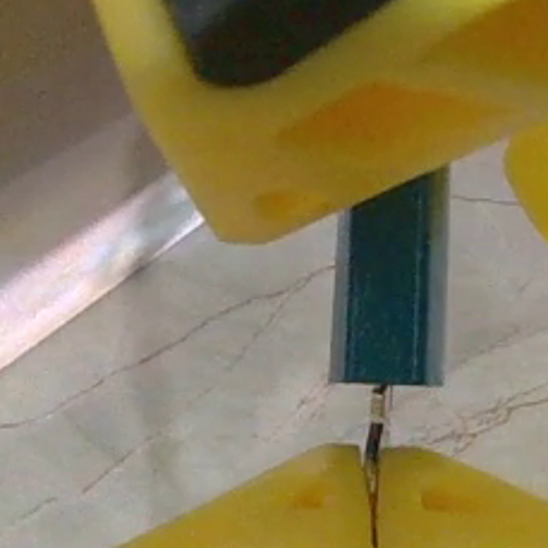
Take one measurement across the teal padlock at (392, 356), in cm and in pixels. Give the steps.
Actual size ≈ 1.1 cm
Edge pixels: (330, 354), (443, 359)
Size in the image = √((443 - 330)² + (359 - 354)²) = 113 px
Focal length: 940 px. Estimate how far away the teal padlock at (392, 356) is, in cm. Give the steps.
Distance = focal length × actual size / size in the image = 940 × 1.1 / 113 = 9.2 cm
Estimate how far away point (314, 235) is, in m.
0.148
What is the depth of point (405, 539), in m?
0.072
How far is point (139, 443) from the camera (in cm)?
12.6
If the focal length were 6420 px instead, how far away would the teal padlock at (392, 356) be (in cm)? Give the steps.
Distance = focal length × actual size / size in the image = 6420 × 1.1 / 113 = 62.5 cm
